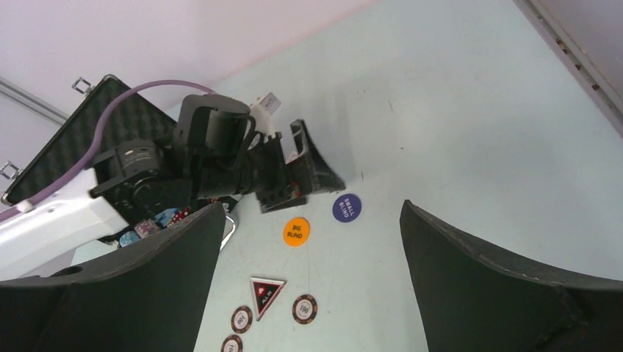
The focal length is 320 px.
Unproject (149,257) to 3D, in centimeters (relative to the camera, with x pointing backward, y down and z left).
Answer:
(-8.4, 2.2, 4.4)

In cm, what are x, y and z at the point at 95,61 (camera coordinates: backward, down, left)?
(-79.9, -29.4, 55.9)

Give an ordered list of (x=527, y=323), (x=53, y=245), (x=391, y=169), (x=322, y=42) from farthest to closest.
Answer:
(x=322, y=42) → (x=391, y=169) → (x=53, y=245) → (x=527, y=323)

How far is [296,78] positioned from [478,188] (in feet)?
1.509

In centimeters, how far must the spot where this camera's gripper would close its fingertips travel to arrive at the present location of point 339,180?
30.8

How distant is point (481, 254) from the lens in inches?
3.41

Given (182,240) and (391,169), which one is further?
(391,169)

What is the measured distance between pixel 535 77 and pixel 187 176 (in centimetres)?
49.4

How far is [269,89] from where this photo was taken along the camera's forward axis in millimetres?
743

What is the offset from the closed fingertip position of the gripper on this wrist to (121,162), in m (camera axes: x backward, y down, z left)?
(-0.155, -0.030, 0.185)

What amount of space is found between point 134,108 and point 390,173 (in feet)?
1.729

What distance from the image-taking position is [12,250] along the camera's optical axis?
27.5cm

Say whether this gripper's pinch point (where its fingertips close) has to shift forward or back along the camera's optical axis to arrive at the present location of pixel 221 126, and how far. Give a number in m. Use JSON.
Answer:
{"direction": "forward", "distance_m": 0.184}

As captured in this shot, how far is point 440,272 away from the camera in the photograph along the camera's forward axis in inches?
4.08

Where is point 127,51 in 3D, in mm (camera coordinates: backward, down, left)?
(-781, -310, 465)

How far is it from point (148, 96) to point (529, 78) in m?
0.916

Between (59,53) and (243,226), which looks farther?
(59,53)

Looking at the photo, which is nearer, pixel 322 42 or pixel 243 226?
pixel 243 226

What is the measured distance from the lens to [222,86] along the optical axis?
0.854 m

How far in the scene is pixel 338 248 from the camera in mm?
474

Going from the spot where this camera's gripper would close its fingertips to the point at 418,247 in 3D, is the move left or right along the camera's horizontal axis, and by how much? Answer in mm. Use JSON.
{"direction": "right", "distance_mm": 43}

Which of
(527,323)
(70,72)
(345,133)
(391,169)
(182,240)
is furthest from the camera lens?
(70,72)

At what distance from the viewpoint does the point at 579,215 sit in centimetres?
35.5

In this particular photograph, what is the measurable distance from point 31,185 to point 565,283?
0.767 m

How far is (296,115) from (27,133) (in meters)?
0.777

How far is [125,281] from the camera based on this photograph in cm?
7.1

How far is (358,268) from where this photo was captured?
445 millimetres
